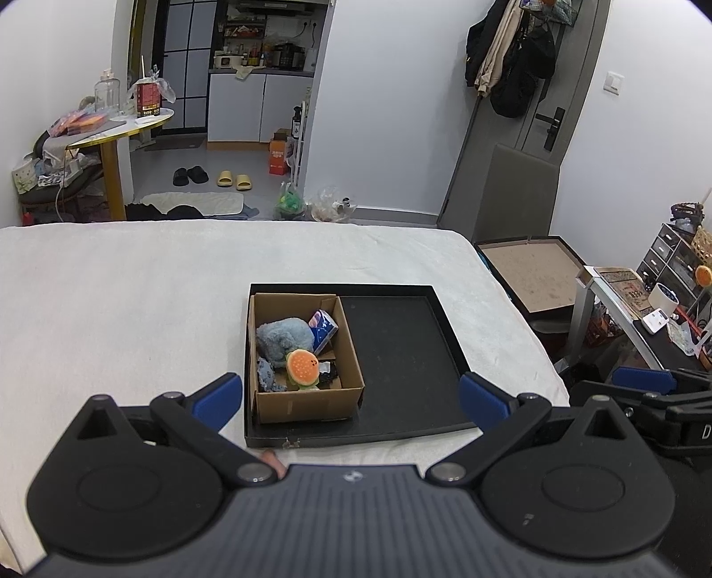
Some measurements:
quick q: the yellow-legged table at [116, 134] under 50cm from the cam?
No.

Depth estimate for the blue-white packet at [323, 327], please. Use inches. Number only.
21.9

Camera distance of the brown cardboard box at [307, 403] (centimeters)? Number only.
43.8

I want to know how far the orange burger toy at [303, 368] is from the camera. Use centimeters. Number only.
48.1

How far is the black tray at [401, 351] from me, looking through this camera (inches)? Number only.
25.1

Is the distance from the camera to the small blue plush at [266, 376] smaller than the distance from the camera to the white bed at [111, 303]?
Yes.

